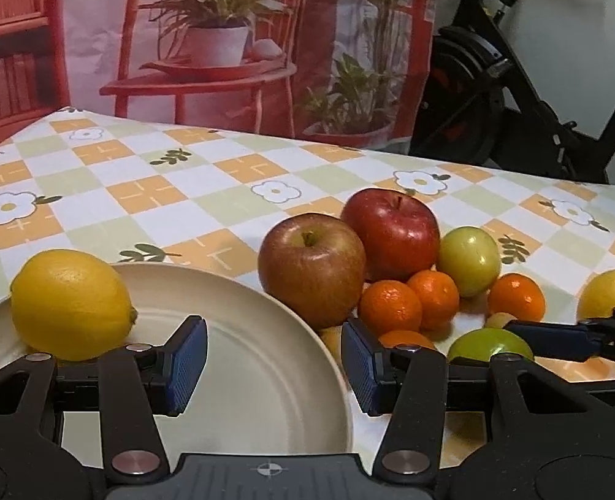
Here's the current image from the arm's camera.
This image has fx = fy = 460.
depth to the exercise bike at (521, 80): 124.2 centimetres.
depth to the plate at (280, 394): 23.1 centimetres.
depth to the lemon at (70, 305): 20.2 centimetres.
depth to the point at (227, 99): 98.4 centimetres.
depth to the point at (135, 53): 79.1 centimetres.
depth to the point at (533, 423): 7.3 centimetres.
